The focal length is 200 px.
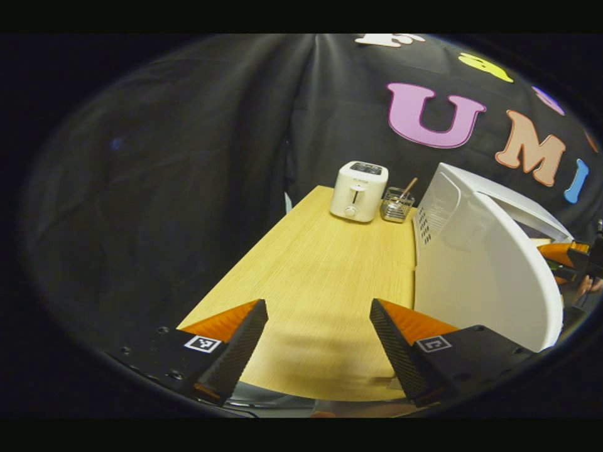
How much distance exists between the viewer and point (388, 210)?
542 millimetres

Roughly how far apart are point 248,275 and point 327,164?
0.521 m

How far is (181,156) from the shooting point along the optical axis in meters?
0.345

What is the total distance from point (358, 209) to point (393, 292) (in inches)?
9.89

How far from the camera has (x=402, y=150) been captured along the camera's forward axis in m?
0.547

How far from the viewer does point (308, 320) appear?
0.270 meters

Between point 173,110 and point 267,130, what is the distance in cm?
31.4

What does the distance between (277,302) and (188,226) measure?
31.5 centimetres

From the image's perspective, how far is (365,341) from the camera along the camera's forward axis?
23.8 cm

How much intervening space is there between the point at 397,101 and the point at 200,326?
71.1 centimetres

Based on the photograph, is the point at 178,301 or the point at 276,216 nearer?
the point at 178,301

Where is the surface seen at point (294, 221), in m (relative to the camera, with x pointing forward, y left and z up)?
(0.506, 0.019, 0.013)

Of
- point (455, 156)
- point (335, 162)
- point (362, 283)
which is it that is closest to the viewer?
point (362, 283)

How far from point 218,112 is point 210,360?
0.490 m

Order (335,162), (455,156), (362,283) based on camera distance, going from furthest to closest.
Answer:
(335,162) > (455,156) > (362,283)

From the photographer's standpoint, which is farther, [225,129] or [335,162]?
[335,162]

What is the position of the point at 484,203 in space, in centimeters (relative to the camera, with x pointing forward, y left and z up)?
(18.0, -23.9, 3.5)

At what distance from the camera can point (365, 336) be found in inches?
9.66

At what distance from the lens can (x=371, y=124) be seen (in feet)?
1.775

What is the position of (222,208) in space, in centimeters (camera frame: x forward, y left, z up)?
(52.2, 22.0, 5.6)

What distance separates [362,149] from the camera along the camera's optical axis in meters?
0.602

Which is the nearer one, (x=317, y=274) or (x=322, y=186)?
(x=317, y=274)

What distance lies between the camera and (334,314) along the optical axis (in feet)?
0.927
